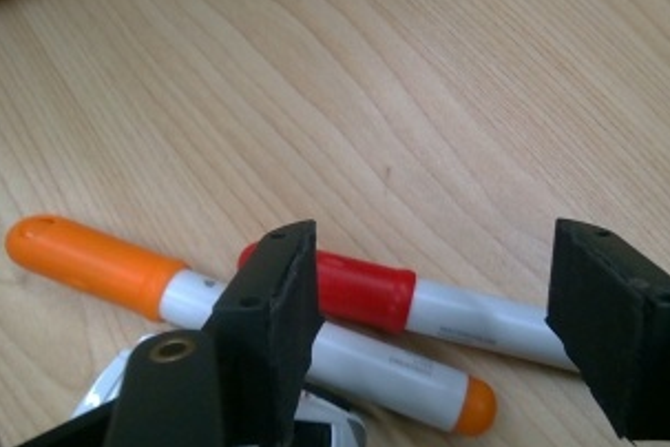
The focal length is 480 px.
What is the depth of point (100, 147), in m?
0.150
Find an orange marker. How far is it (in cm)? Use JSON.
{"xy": [133, 277], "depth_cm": 12.5}
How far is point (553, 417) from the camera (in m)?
0.133
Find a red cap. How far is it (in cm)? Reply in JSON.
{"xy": [365, 290], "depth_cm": 12.8}
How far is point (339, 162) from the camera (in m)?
0.154
